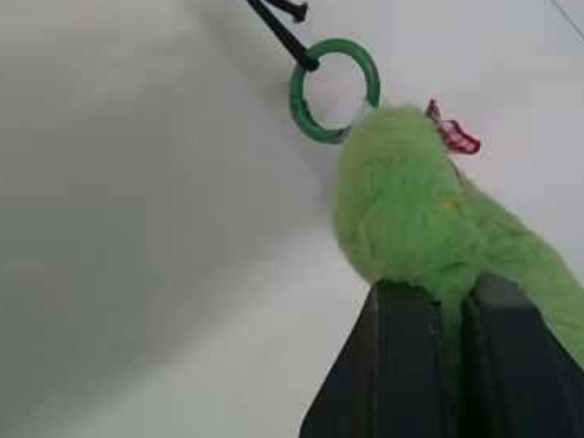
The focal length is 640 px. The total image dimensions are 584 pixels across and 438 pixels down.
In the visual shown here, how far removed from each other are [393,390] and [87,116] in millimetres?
130

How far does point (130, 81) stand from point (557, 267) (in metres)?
0.125

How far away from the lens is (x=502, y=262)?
100mm

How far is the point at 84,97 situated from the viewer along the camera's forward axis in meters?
0.172

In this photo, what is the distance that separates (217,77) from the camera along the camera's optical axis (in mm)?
190

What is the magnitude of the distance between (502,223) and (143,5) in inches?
5.20

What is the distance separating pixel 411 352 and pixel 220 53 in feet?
0.468

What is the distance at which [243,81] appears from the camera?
0.632 ft

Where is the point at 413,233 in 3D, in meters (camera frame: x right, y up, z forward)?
(0.017, -0.002, 0.087)

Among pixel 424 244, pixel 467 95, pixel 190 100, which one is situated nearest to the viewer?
pixel 424 244

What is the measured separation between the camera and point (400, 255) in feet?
0.285

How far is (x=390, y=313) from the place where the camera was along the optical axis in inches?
3.11

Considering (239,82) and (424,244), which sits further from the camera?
(239,82)

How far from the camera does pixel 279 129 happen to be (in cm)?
19.1

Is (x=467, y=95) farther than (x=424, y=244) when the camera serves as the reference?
Yes

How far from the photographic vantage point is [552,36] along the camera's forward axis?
0.275 meters

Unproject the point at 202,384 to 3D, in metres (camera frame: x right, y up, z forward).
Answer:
(-0.021, -0.039, 0.153)

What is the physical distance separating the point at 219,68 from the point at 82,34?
1.47 inches

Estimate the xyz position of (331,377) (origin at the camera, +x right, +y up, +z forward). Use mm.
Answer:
(5, -18, 73)

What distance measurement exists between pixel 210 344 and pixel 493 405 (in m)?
0.103

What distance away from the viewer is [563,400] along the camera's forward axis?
6.4cm

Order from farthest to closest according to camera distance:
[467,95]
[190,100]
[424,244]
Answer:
[467,95] → [190,100] → [424,244]
